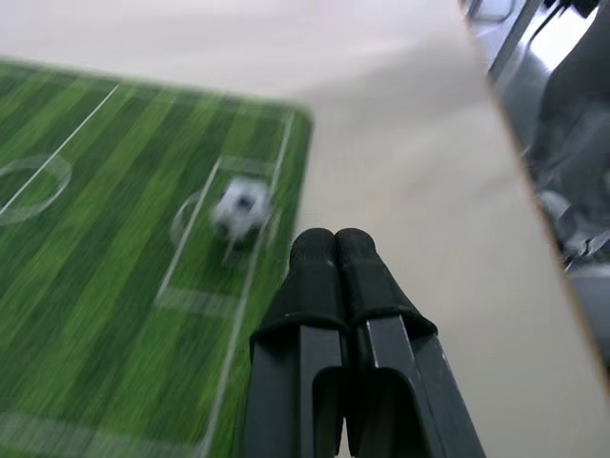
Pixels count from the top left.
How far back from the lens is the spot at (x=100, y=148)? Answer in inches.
7.6in.
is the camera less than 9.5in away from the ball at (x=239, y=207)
Yes.
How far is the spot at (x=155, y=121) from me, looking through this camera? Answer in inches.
8.4in.
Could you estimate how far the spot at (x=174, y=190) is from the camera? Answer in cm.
17.6cm.
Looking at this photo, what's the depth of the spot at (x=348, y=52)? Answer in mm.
289mm.
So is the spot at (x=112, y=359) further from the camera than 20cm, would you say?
No.
